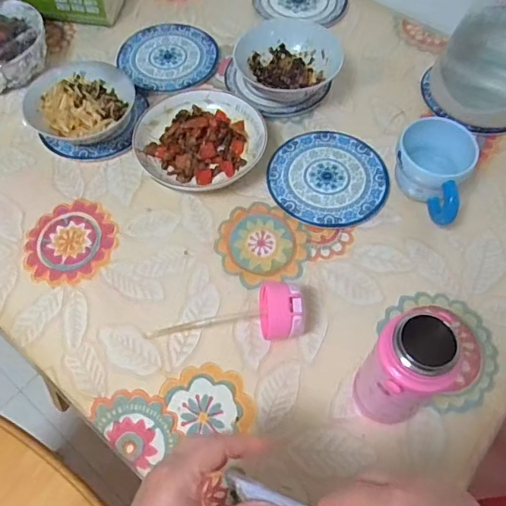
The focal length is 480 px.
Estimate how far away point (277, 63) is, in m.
0.70
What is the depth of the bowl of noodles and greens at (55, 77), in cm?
69.5
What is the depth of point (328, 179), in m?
0.66
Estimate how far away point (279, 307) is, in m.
0.51
